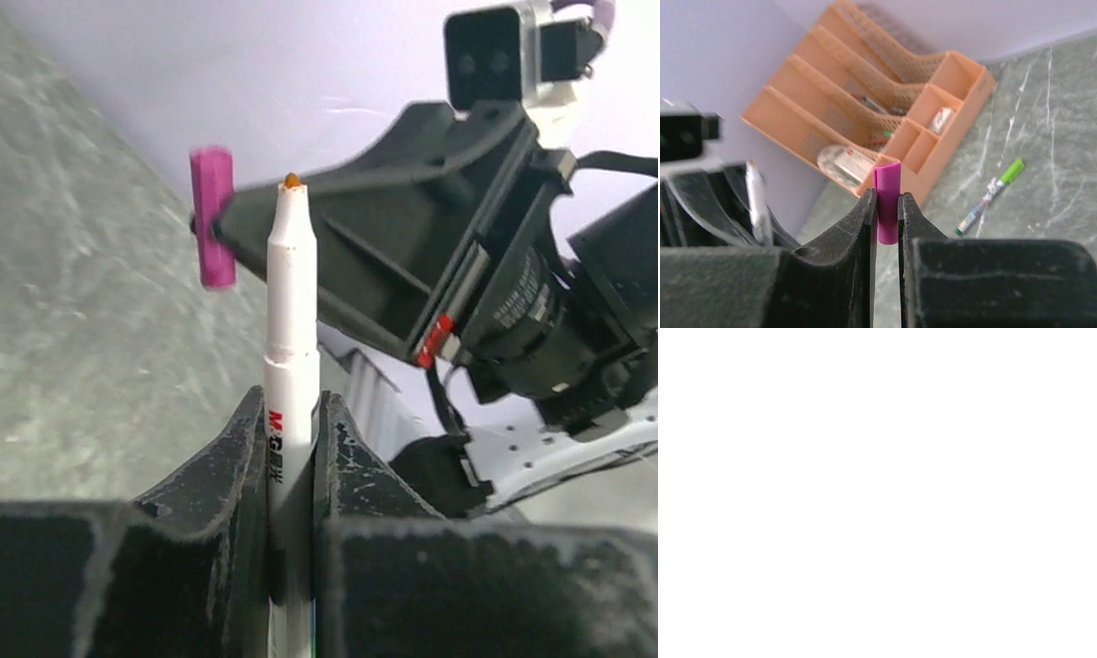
> What's the distance from my viewpoint to the magenta-purple pen cap at (x=887, y=180)? No need to be exact. Spell it out.
fourteen centimetres
> How far from the camera would you say the green cap at (x=1012, y=171) is? No need to be exact. Spell it out.
forty-one centimetres
> Is the camera closer to the spot at pixel (x=979, y=85) than to the spot at pixel (x=1055, y=80)? (yes/no)
no
> how far away is the magenta-purple pen cap at (x=887, y=180) from the green cap at (x=1012, y=171)
No need to be exact. Spell it out.
thirty-two centimetres
> Along the viewing direction, how far away is the spot at pixel (x=898, y=73)? No need to be exact. Spell it out.
seventy-four centimetres
> Is the spot at pixel (x=686, y=74) at less than 140 centimetres from the camera? (yes/no)
yes
> does the spot at pixel (x=883, y=94) exceed 100 centimetres in distance from the camera
(yes/no)
no
